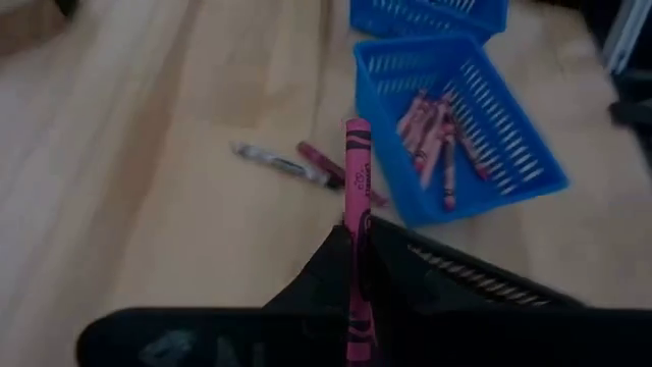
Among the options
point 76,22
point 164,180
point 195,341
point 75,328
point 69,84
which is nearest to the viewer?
point 195,341

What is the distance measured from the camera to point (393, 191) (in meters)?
0.26

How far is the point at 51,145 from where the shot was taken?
9.49 inches

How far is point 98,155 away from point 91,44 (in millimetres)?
117

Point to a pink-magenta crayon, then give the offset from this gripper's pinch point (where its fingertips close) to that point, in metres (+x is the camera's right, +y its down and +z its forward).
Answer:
[356,174], offset (-0.001, -0.023, -0.003)

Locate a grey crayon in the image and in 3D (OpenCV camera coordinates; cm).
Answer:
(271, 161), at (-4.5, -1.9, 26.1)

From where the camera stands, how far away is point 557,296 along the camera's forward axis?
0.20 m

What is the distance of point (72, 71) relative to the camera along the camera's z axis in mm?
271

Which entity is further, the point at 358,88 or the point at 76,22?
the point at 76,22

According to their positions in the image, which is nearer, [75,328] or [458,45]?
[75,328]

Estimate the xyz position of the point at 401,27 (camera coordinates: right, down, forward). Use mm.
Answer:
(73, -156, 323)

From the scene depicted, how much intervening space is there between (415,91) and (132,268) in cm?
27.3

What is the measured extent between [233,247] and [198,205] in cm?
4.1

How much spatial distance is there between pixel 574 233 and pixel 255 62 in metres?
0.32

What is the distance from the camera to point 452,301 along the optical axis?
0.06m

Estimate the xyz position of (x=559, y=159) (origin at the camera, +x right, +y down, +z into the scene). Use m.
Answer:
(0.222, -0.026, 0.313)

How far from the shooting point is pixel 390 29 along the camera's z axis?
0.33 m

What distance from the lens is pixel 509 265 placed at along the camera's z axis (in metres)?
0.26

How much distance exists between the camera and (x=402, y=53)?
26.9 centimetres
